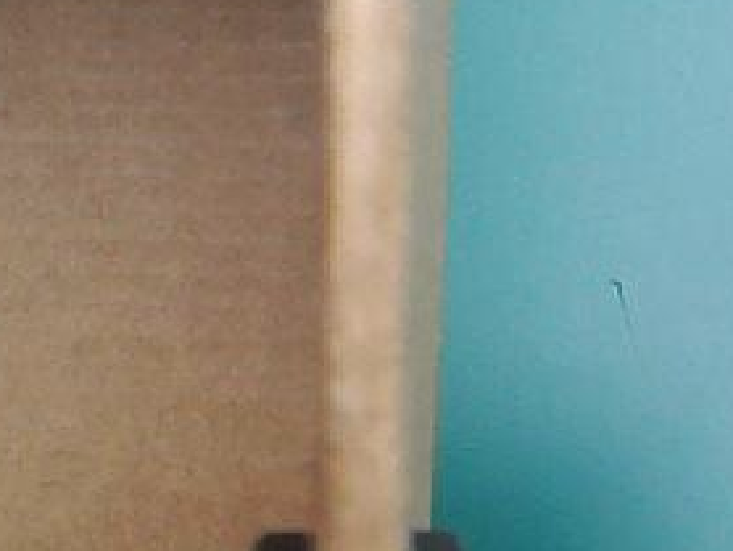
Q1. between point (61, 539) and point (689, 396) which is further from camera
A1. I think point (689, 396).

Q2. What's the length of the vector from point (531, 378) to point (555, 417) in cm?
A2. It's about 1.2 centimeters.

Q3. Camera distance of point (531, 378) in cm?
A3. The depth is 33.3 centimeters.

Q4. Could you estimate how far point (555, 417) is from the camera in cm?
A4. That's 32.8 centimeters.

